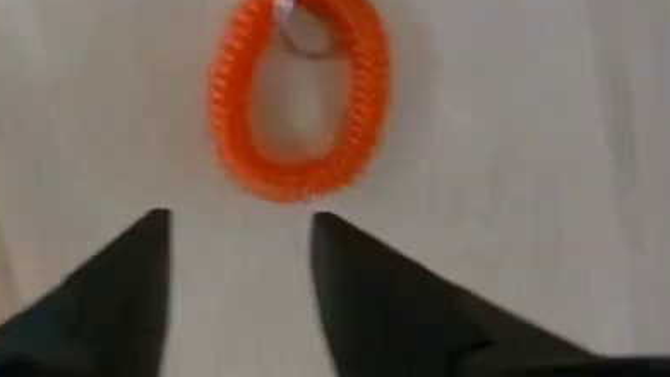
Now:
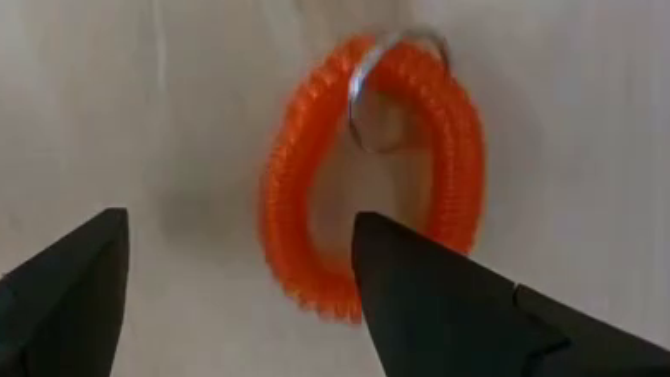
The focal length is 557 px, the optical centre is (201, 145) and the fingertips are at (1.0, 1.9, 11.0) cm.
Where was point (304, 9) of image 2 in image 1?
out of view
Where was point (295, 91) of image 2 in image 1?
[236, 8]
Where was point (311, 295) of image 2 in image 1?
[250, 184]
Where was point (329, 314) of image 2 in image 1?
[267, 199]
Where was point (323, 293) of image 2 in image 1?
[260, 181]
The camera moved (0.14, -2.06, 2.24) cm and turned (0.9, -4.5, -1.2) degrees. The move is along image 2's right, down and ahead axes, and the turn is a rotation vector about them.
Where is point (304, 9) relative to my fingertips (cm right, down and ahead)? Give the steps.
Same point in image 1: out of view, so can't triangulate
Depth ≈ 11.4 cm
Right of the camera = (x - centre x) × depth / focal length = (304 - 201) × 11.4 / 557 = 2.1 cm
Down from the camera = (y - centre y) × depth / focal length = (9 - 145) × 11.4 / 557 = -2.8 cm
Offset = (right, down, depth) - fingertips = (2.1, -2.8, 11.4) - (1.0, 1.9, 11.0) = (1.1, -4.7, 0.4) cm
Between the fingers? no
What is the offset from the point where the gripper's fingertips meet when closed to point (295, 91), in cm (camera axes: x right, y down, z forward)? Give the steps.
Same point in image 1: (236, 8)
Lens distortion: small
Corrected for the turn = (236, 8) rotated by (-0.9, 4.5, 1.2) degrees = (283, 17)
Parallax in y = 17 - 91 = -74 px
Pixels from centre = 17 - 145 = -128 px
Depth = (focal length × move down - pixels from centre × move ahead) / parallax = (557 × (-2.06) - (-128) × 2.24) / (-74) = (-1147.42 - (-286.72)) / (-74) = -860.7 / (-74) = 11.6 cm
Right of the camera = (x - centre x) × depth / focal length = (295 - 201) × 11.6 / 557 = 2.0 cm
Down from the camera = (y - centre y) × depth / focal length = (91 - 145) × 11.6 / 557 = -1.1 cm
Offset = (right, down, depth) - fingertips = (2.0, -1.1, 11.6) - (1.0, 1.9, 11.0) = (1.0, -3.0, 0.6) cm
Between the fingers? no
